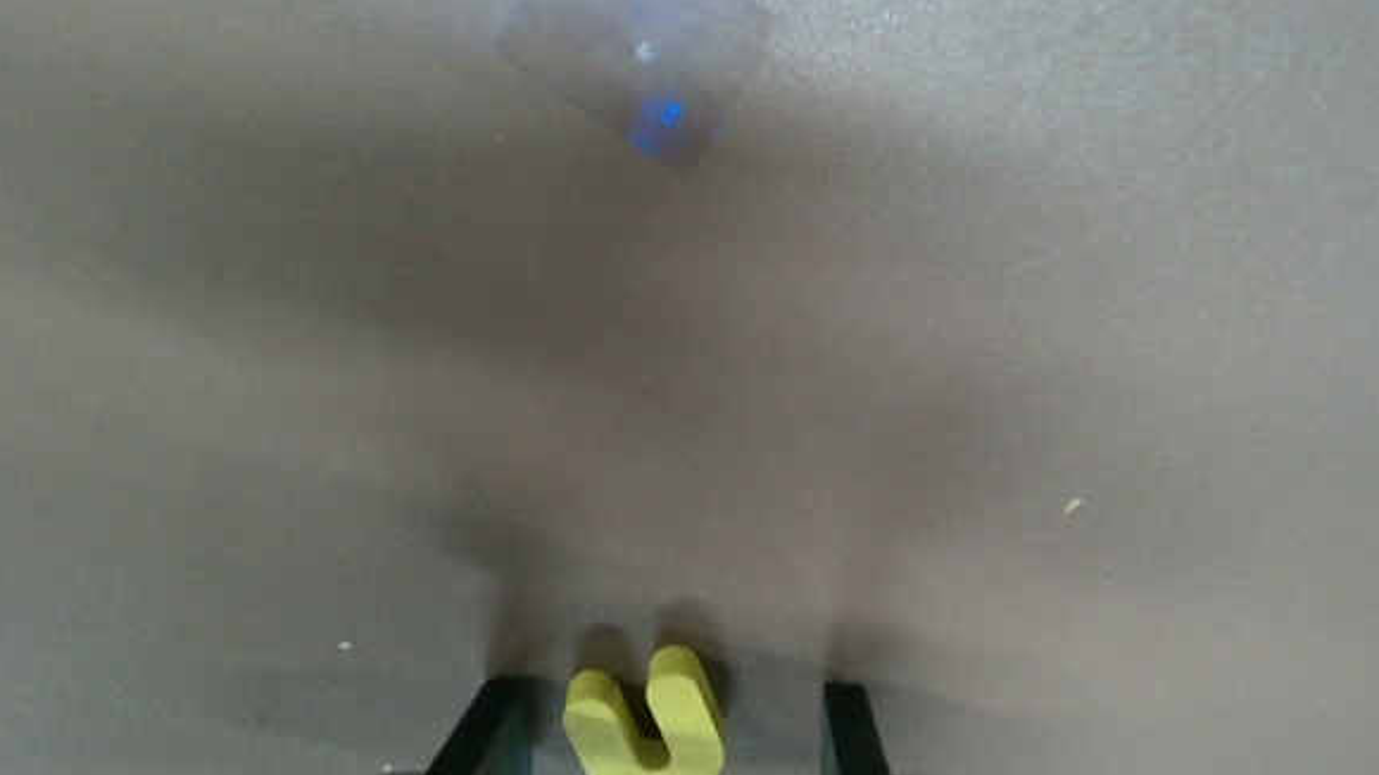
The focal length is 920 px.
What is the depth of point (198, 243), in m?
0.126
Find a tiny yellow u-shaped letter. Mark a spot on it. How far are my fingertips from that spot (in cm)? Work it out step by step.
Where the fingertips would meet: pixel (682, 733), depth ≈ 16.4 cm
Tiny yellow u-shaped letter: pixel (633, 769), depth ≈ 14.9 cm
Forward = object depth − fingertip depth = 14.9 − 16.4 = -1.5 cm
Right of the fingertips ≈ -0.7 cm
Down from the fingertips ≈ 0.1 cm
Total distance = √(forward² + right² + down²) = √((-1.5)² + (-0.7)² + 0.1²) = 1.7 cm
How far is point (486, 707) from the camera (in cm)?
14.6
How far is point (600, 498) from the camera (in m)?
0.141
